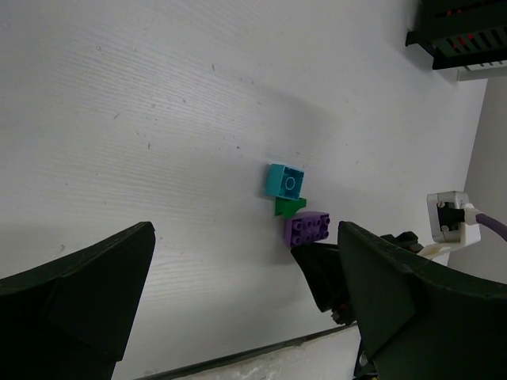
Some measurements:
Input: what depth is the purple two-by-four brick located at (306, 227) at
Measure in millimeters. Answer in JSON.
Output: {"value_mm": 341}
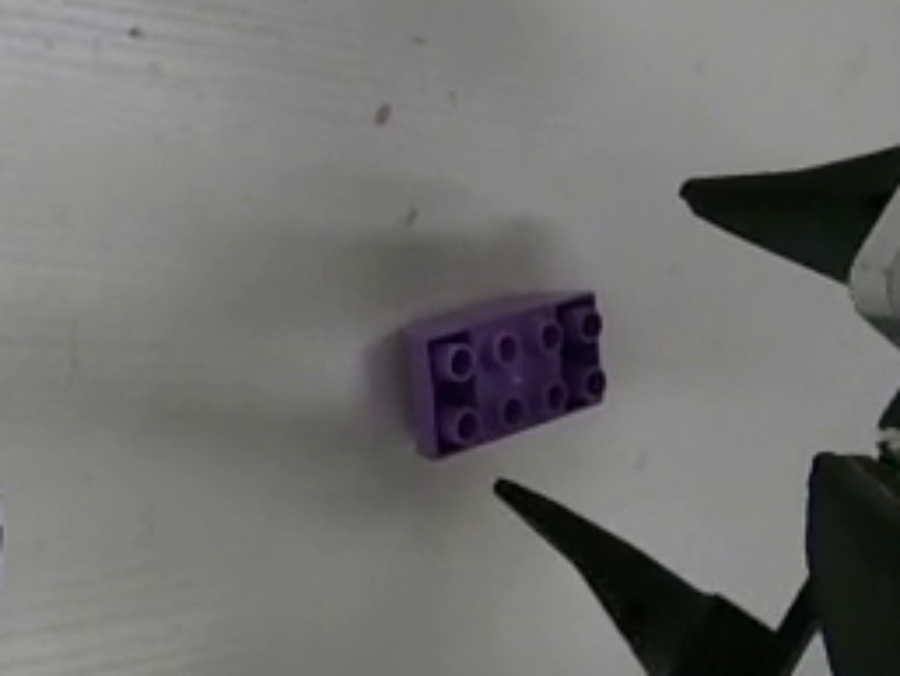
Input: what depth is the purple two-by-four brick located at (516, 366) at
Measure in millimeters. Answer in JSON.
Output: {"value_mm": 351}
